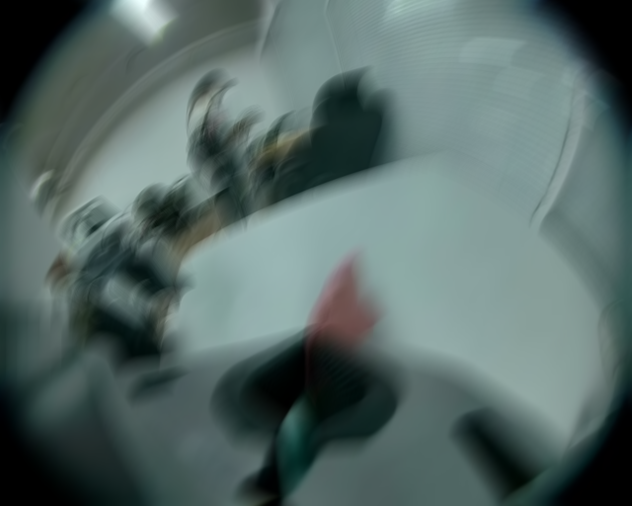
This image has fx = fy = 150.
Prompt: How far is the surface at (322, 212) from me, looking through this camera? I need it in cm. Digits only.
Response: 34.5

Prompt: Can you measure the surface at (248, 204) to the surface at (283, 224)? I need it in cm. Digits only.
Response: 103.9

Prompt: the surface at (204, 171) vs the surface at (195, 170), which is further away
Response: surface at (195, 170)

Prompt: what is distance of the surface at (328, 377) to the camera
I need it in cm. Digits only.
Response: 8.3

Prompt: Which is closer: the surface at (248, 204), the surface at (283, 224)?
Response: surface at (283, 224)

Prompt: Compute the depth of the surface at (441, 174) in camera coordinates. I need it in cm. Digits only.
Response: 38.6

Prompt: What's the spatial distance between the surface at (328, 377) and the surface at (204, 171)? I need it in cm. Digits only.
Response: 142.2

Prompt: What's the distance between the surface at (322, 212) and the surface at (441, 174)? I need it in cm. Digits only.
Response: 45.9

